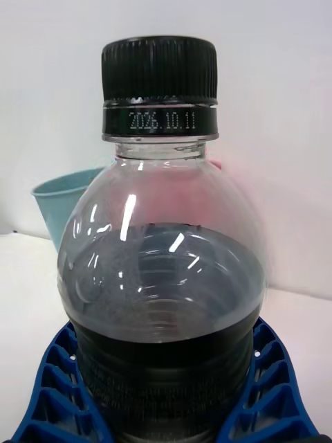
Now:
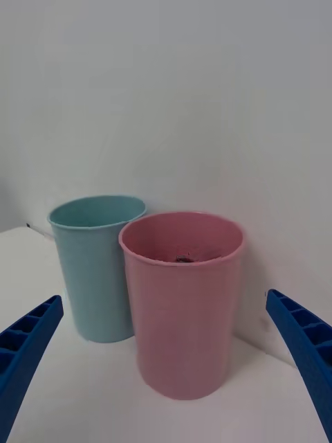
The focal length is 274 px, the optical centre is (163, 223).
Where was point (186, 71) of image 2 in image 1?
[141, 29]
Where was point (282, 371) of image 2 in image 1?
[286, 301]
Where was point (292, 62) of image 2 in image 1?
out of view
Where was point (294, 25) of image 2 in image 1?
out of view
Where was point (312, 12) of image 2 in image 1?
out of view
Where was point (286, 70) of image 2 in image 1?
[233, 2]
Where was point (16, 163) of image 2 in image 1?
out of view
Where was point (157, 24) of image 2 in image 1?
out of view
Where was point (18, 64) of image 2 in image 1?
out of view
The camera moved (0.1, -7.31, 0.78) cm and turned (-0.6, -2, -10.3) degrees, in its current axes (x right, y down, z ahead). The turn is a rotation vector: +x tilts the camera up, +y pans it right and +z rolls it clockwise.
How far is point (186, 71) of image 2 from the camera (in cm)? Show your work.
Same point in image 1: (141, 29)
Lens distortion: too large to triangulate
Depth by eye ≈ 38.0 cm
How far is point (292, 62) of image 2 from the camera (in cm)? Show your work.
Same point in image 1: out of view, so can't triangulate
Depth by eye ≈ 29.8 cm
